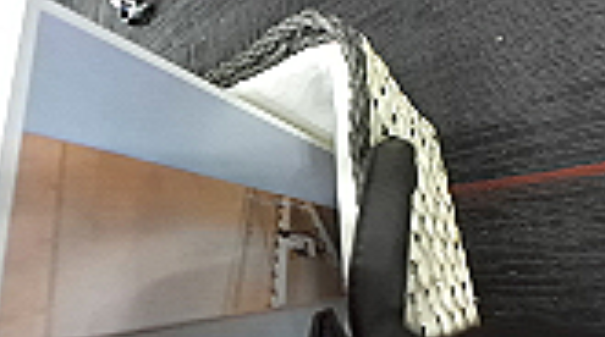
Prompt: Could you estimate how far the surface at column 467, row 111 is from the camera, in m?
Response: About 0.322 m.

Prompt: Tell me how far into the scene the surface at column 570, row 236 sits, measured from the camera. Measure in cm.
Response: 26.4 cm.

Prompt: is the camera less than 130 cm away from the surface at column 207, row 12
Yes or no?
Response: yes

